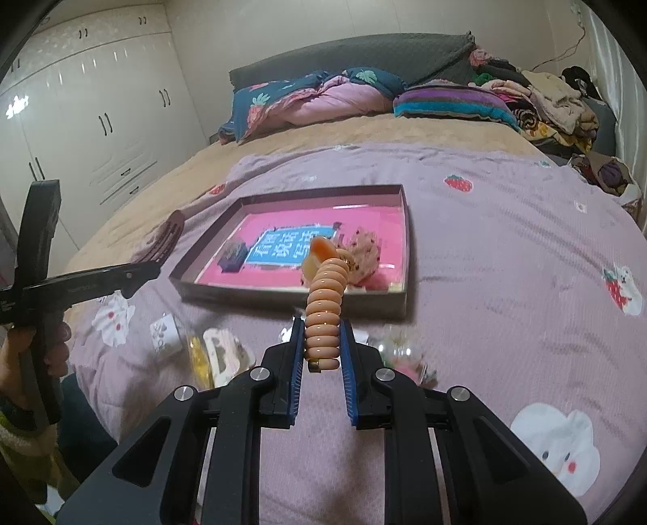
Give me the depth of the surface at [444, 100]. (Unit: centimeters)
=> The surface at [444, 100] sits about 85 cm away.
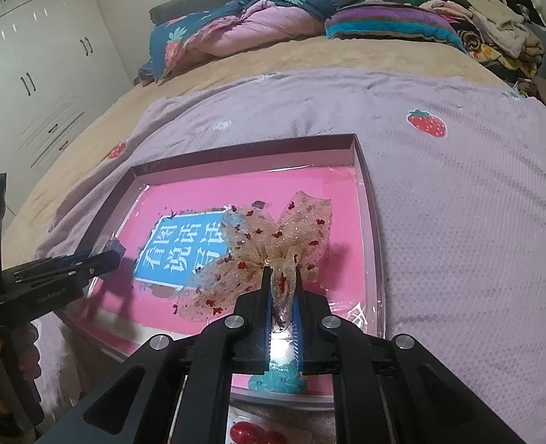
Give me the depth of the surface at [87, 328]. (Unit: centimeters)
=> The surface at [87, 328] sits about 18 cm away.
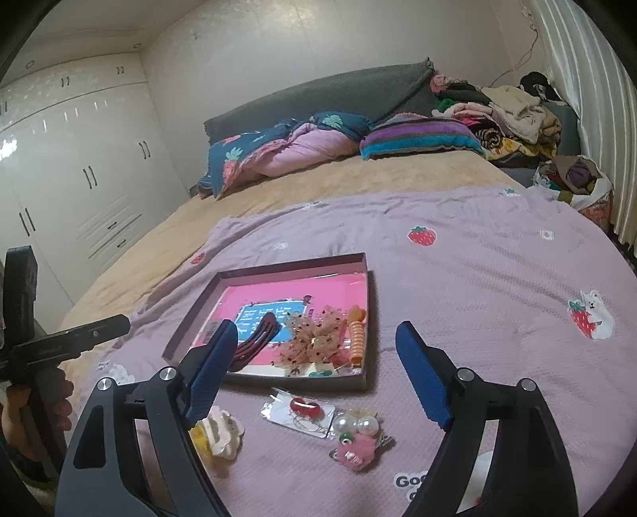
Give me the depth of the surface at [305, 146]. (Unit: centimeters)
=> The surface at [305, 146] sits about 125 cm away.
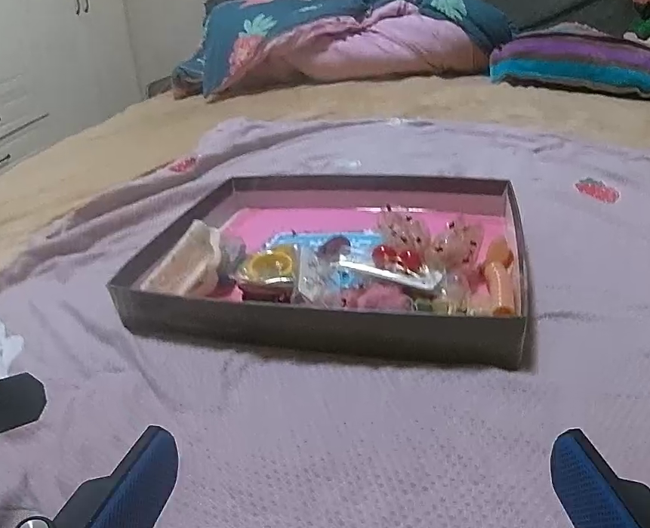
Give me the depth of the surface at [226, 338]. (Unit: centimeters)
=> The surface at [226, 338] sits about 32 cm away.
